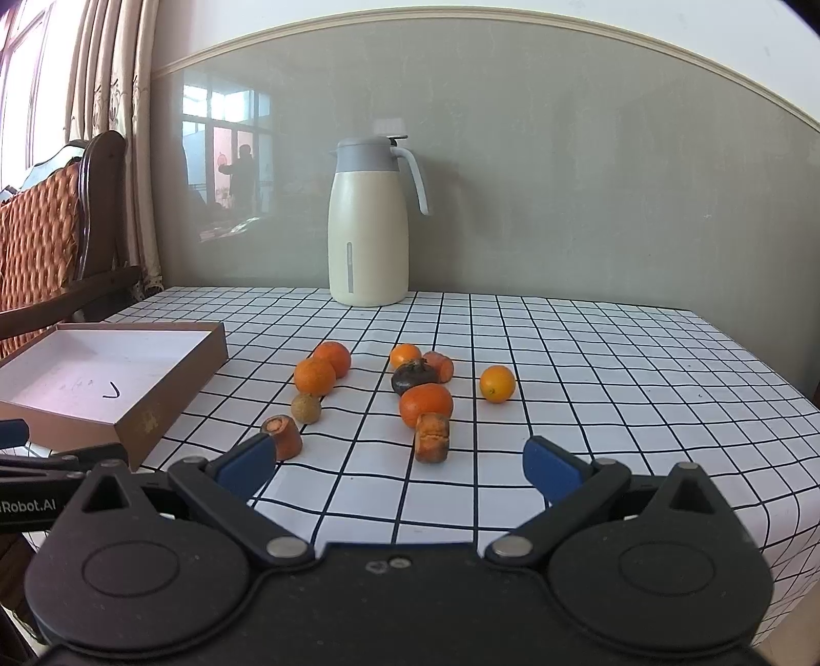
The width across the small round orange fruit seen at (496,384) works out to 0.033 metres.
